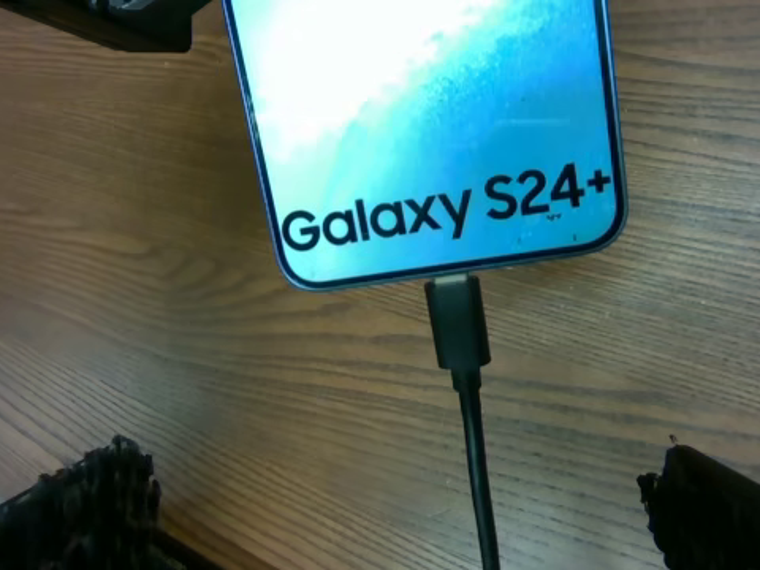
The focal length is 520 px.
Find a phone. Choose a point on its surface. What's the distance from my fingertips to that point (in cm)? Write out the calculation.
Where the fingertips would meet: at (412, 471), depth ≈ 9.5 cm
Phone: at (434, 103), depth ≈ 10.3 cm
Ahead = object depth - fingertip depth = 10.3 - 9.5 = 0.8 cm
Right of the fingertips ≈ 0.4 cm
Down from the fingertips ≈ -7.1 cm
Distance = sqrt(ahead^2 + right^2 + down^2) = sqrt(0.8^2 + 0.4^2 + (-7.1)^2) = 7.2 cm
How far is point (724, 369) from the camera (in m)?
0.234
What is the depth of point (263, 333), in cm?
34.7
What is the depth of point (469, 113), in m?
0.102
